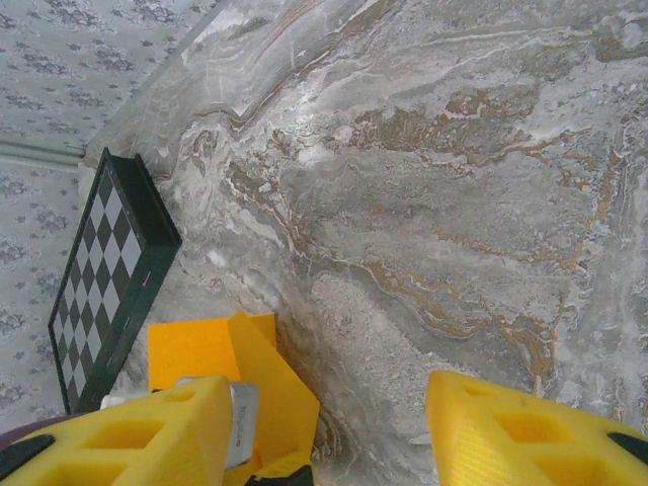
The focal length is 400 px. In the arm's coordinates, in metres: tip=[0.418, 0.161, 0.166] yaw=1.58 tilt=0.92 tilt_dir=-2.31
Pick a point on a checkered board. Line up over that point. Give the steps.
Checkered board: at (127, 242)
Spot straight below the gripper: (529, 337)
Offset right in the picture ≈ -0.400 m
Offset up in the picture ≈ 0.085 m
Picture right, in the arm's axes = (cos(yaw), sin(yaw)) = (cos(1.58), sin(1.58)) = (-0.009, 1.000)
Picture up, in the arm's axes = (-sin(yaw), cos(yaw)) = (-1.000, -0.009)
Move = offset right × picture right + offset up × picture up = -0.400 × (-0.009, 1.000) + 0.085 × (-1.000, -0.009) = (-0.081, -0.401) m
Goal = tip + move = (0.418, 0.161) + (-0.081, -0.401) = (0.337, -0.240) m
Length of the move = √((-0.081)² + (-0.401)²) = 0.409 m
Lined up already (within 0.02 m)? 0.409 ≥ 0.02, so no
